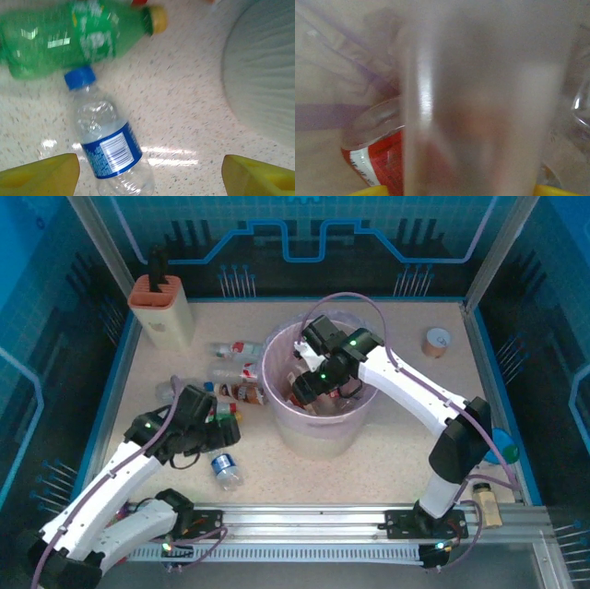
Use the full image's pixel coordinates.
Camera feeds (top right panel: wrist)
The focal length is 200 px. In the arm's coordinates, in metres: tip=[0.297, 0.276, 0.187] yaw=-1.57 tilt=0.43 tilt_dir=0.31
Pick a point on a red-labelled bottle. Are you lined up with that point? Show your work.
Red-labelled bottle: pixel (380, 161)
Where the gripper would land: (460, 195)
Gap right in the image ≈ -0.049 m
Gap up in the image ≈ 0.012 m
Image right, in the arm's axes = (cos(yaw), sin(yaw)) = (cos(-1.57), sin(-1.57)) = (0.001, -1.000)
Image up, in the arm's axes = (-sin(yaw), cos(yaw)) = (1.000, 0.001)
Move = gap right × image right + gap up × image up = -0.049 × (0.001, -1.000) + 0.012 × (1.000, 0.001) = (0.012, 0.049) m
Target = tip + move = (0.297, 0.276) + (0.012, 0.049) = (0.309, 0.325) m
Length of the move = √(0.012² + 0.049²) = 0.050 m
Lined up (within 0.02 m)? 0.050 ≥ 0.02, so no
